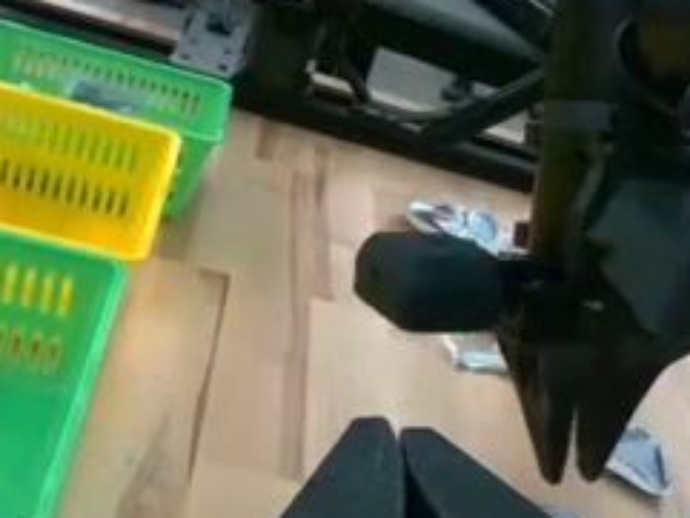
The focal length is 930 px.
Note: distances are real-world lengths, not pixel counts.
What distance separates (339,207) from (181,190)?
12.5 centimetres

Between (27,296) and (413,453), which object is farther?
(27,296)

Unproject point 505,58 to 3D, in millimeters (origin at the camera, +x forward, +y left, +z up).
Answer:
(1023, -173, 217)

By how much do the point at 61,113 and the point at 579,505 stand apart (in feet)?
1.049

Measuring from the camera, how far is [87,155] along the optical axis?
0.484 metres

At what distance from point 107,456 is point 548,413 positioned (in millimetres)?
169

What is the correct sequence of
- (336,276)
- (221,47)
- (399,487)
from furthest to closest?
(221,47) > (336,276) > (399,487)

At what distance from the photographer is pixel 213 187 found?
1.944ft

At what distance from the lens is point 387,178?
0.693 m

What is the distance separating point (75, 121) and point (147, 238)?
11.5cm

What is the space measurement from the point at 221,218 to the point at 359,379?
0.155m

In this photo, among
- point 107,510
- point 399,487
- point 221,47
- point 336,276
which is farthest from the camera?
point 221,47

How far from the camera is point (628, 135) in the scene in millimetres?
319

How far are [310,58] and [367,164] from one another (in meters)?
0.107

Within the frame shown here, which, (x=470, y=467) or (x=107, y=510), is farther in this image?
(x=107, y=510)

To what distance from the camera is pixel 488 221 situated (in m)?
0.665

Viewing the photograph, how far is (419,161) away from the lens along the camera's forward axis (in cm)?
75.1

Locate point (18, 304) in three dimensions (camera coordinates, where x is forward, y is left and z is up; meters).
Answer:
(0.357, 0.127, -0.018)

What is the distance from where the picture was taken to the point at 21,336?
14.22 inches

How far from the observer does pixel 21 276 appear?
0.353 m

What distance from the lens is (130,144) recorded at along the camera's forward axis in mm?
483

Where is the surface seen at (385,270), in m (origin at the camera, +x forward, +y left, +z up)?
(0.338, -0.014, -0.004)

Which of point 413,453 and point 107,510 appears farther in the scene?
point 107,510
